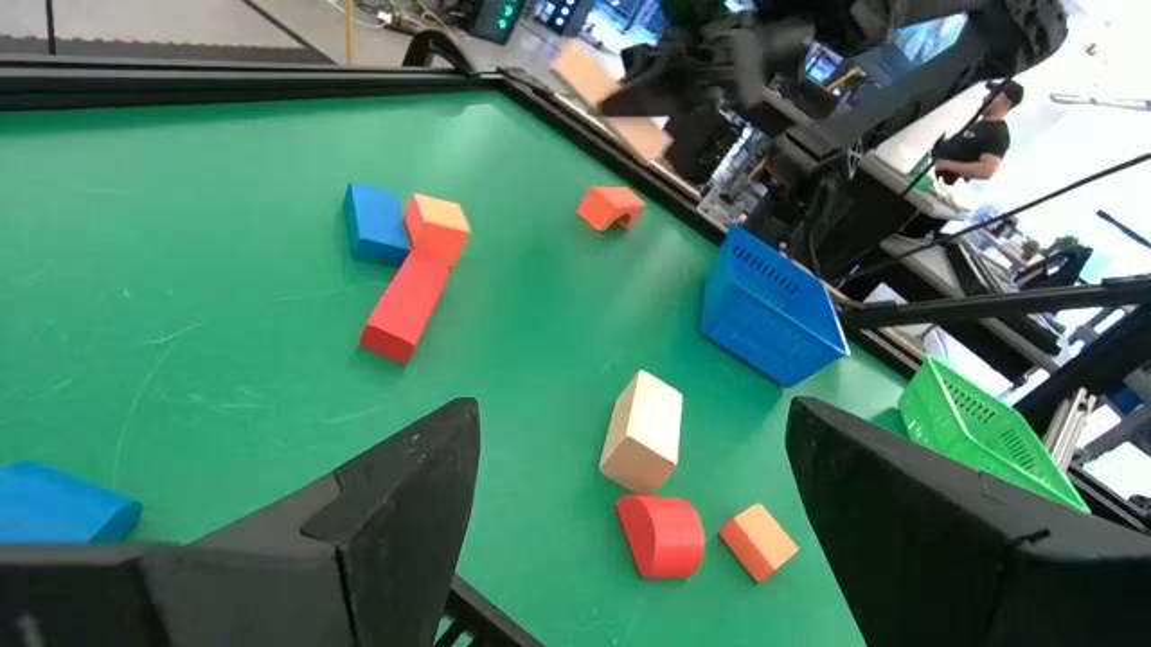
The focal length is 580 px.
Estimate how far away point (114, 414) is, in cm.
19.9
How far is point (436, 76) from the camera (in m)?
0.593
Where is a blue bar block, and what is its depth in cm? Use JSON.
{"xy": [378, 234], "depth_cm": 33.0}
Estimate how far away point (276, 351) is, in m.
0.254
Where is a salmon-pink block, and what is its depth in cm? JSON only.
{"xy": [614, 205], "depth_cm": 52.9}
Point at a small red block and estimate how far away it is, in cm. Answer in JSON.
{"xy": [660, 522], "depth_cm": 26.2}
